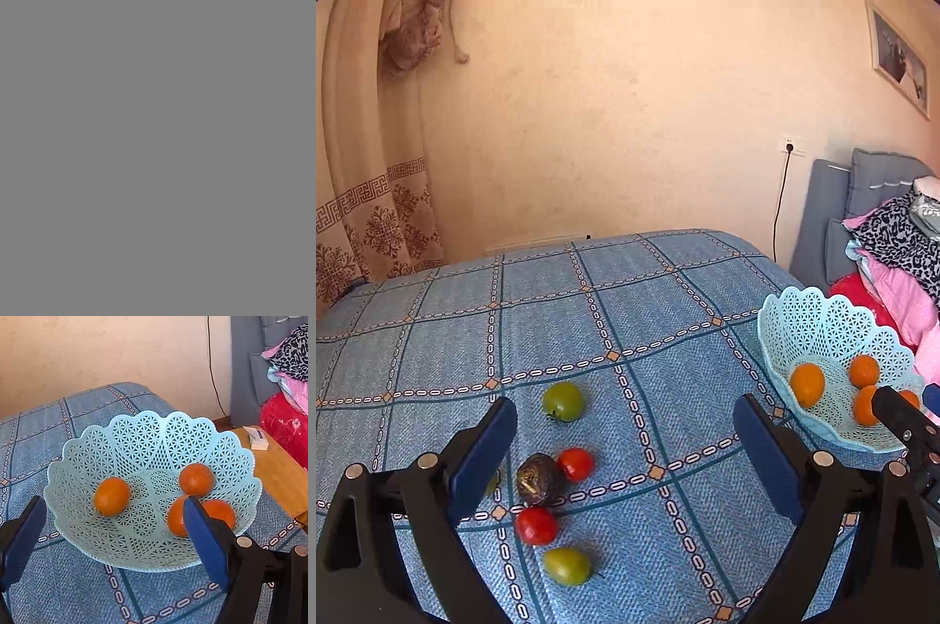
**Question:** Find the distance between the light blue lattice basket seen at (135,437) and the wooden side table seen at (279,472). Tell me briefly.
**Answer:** Approximately 823 millimeters.

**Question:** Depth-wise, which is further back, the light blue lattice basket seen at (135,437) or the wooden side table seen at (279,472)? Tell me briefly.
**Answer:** The wooden side table, by depth.

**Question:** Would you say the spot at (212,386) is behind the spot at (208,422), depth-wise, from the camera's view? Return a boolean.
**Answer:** True

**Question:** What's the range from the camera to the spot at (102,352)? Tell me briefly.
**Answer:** About 979 millimeters from the camera.

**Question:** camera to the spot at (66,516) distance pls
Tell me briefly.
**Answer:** Maybe 187 millimeters.

